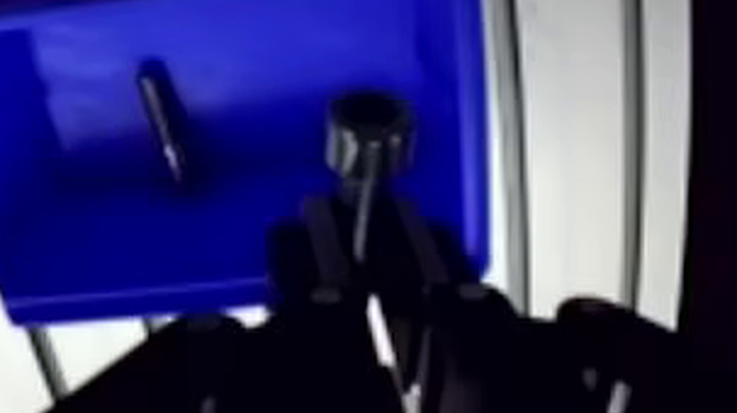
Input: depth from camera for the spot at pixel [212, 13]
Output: Its depth is about 31.0cm.
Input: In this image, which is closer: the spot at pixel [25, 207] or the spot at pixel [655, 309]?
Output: Going with the spot at pixel [25, 207].
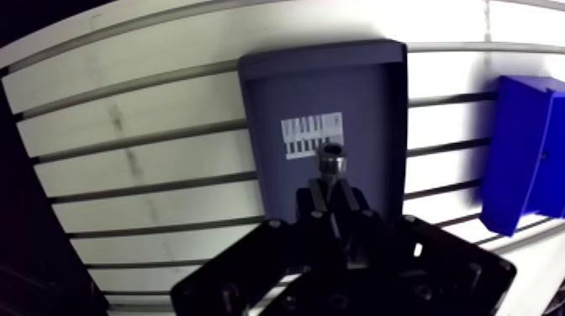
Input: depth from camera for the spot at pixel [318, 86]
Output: Its depth is about 24.9cm.
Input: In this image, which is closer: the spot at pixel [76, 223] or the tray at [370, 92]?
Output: Going with the tray at [370, 92].
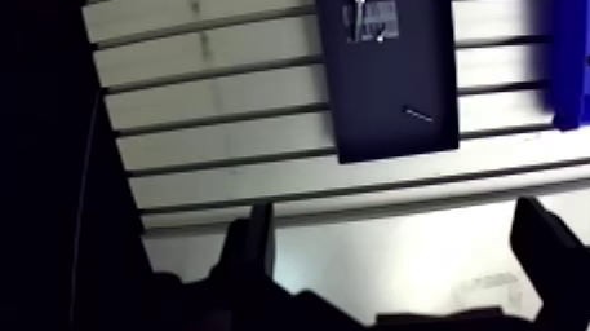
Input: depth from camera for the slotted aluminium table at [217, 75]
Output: Its depth is about 49.7cm.
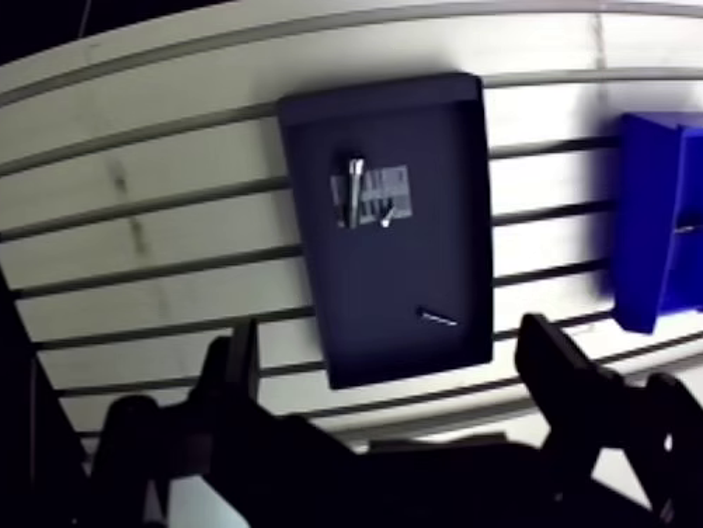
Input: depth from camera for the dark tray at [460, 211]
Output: Its depth is about 36.7cm.
